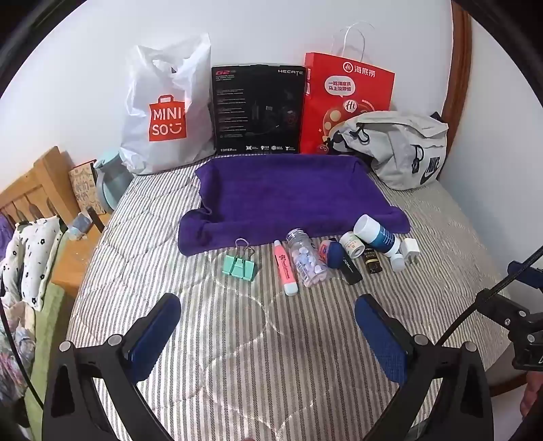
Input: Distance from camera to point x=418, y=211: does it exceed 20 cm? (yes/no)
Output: yes
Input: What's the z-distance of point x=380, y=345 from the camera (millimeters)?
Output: about 74 mm
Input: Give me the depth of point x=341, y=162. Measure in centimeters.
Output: about 44.4 cm
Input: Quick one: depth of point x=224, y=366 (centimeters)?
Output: about 19.7 cm
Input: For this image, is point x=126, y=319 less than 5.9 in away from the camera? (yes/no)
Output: no
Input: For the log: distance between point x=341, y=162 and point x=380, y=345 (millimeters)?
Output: about 445 mm
